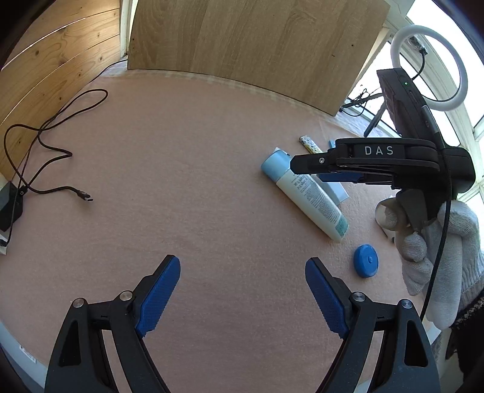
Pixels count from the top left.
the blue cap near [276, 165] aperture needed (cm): 3
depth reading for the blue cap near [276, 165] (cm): 22
